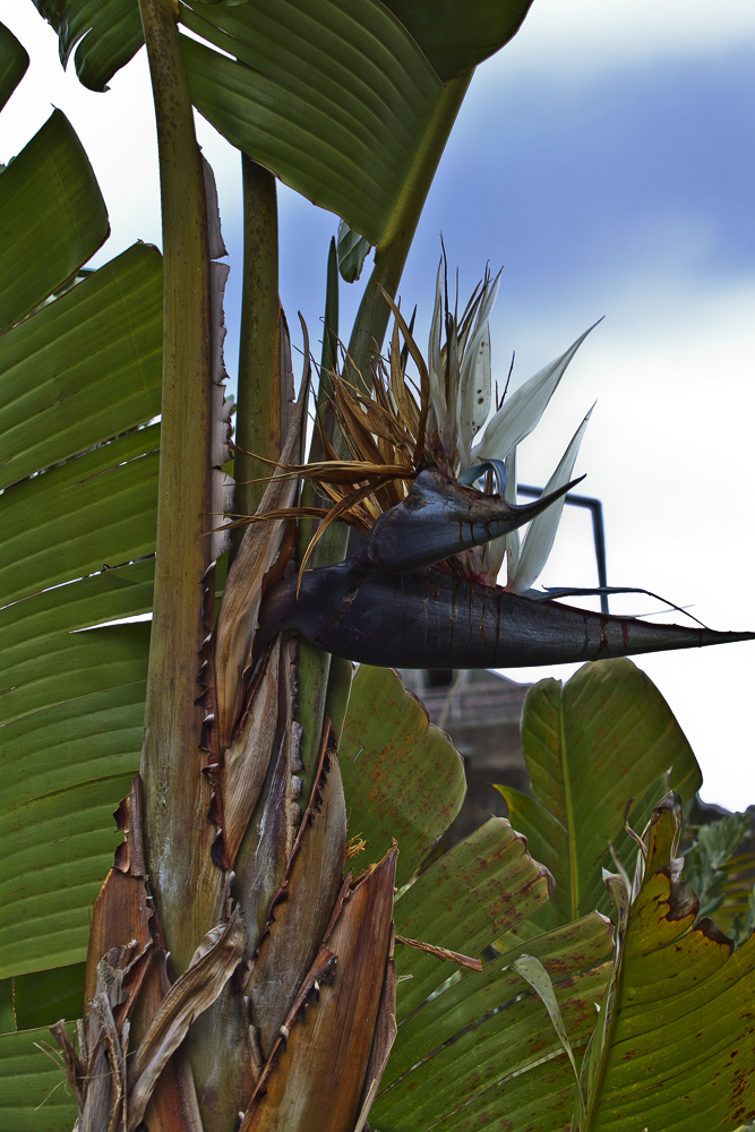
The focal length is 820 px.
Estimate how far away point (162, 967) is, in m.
0.57
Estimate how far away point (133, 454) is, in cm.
82.4
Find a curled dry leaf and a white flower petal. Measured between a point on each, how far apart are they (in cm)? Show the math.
Curled dry leaf: pixel (301, 901), depth ~ 57.8 cm
White flower petal: pixel (546, 519), depth ~ 63.3 cm
Gap across the image ~ 32.7 cm
Depth gap = 63.3 - 57.8 = 5.5 cm
Straight-line distance = sqrt(gap across the image**2 + depth gap**2) = sqrt(32.7**2 + 5.5**2) = 33.2 cm
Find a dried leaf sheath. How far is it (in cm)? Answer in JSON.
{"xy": [252, 585], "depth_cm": 62.8}
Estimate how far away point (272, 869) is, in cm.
59.0
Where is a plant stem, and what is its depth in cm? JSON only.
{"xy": [257, 341], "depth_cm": 69.1}
